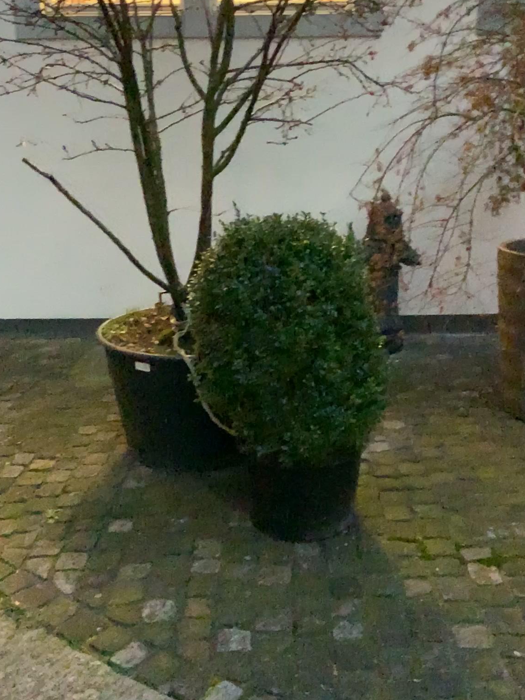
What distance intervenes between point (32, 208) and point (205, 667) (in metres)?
3.35

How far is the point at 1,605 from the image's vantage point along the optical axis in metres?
2.07

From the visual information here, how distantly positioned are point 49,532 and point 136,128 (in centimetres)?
133

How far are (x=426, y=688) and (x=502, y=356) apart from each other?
5.43ft

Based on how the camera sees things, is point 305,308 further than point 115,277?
No

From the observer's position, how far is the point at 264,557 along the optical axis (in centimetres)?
224

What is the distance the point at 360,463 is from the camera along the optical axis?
2853 mm

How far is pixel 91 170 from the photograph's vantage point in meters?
4.35

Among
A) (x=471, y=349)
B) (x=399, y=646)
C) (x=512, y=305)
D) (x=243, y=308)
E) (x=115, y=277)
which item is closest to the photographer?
(x=399, y=646)

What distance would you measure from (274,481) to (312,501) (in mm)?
139

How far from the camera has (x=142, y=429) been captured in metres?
2.78

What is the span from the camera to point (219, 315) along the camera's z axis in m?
2.12

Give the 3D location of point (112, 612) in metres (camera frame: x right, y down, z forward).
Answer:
(-0.41, 0.72, 2.02)

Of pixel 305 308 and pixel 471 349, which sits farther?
pixel 471 349

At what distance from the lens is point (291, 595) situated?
2069 mm

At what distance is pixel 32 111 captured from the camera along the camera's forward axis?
4233 millimetres

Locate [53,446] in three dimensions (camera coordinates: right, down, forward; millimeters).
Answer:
(-862, 398, 3046)

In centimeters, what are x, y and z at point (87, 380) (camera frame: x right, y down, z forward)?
(-90, 16, 382)

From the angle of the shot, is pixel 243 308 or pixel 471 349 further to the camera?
pixel 471 349

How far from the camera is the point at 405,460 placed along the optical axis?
2885 millimetres

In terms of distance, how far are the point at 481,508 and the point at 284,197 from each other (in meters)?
2.39

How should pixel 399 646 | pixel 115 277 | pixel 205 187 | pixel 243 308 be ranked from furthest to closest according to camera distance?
pixel 115 277, pixel 205 187, pixel 243 308, pixel 399 646

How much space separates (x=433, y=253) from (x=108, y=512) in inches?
60.9
